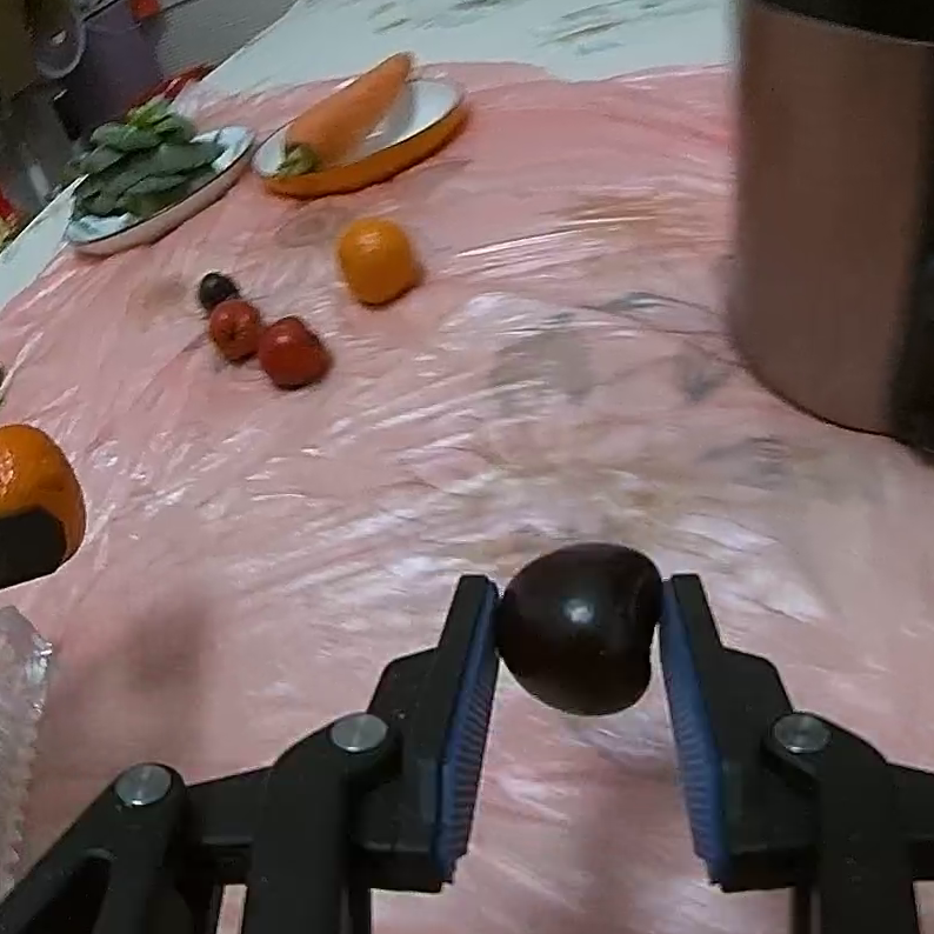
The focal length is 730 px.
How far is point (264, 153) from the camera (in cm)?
51.1
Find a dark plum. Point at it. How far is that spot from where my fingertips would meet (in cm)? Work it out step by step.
Where the fingertips would meet: pixel (582, 607), depth ≈ 12.9 cm
Dark plum: pixel (581, 642), depth ≈ 10.5 cm
Ahead = object depth - fingertip depth = 10.5 - 12.9 = -2.4 cm
Right of the fingertips ≈ 0.0 cm
Down from the fingertips ≈ -0.1 cm
Total distance = sqrt(ahead^2 + right^2 + down^2) = sqrt((-2.4)^2 + 0.0^2 + (-0.1)^2) = 2.4 cm
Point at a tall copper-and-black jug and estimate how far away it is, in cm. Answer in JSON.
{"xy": [846, 113], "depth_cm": 19.6}
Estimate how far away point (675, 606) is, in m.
0.108
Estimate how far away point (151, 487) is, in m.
0.286
